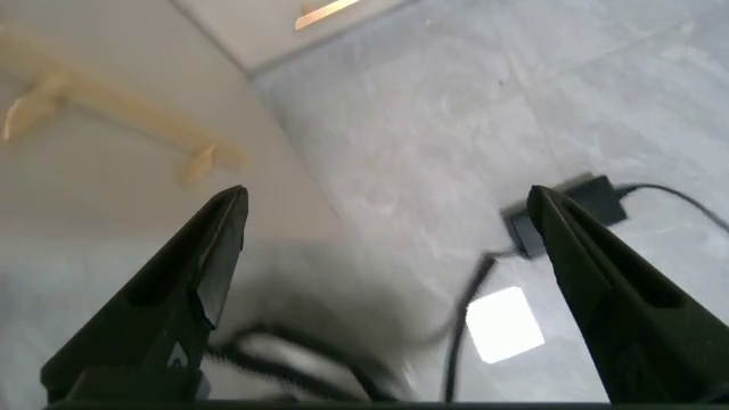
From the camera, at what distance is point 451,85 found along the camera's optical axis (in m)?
0.816

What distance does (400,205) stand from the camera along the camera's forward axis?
31.64 inches

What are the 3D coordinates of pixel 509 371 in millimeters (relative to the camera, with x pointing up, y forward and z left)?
(-334, 743, -296)

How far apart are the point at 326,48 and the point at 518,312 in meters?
0.714

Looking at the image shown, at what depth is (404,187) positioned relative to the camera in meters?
0.806

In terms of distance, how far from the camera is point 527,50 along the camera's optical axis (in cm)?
79.7

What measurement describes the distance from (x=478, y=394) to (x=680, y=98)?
72.2 centimetres

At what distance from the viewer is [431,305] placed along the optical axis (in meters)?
0.776

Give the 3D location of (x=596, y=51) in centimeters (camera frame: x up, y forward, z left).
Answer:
(32.6, 77.4, -49.4)

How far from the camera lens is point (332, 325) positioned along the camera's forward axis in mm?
801

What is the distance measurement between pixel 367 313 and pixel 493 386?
0.292 meters

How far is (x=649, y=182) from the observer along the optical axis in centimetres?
72.3

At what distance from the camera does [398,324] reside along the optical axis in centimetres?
78.3

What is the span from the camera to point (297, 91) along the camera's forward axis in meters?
0.861

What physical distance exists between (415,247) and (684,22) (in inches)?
28.42

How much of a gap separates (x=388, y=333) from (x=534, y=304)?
0.305 meters

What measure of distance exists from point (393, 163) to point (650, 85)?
0.547 meters

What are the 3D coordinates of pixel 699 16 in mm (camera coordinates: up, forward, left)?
(389, 751, -690)
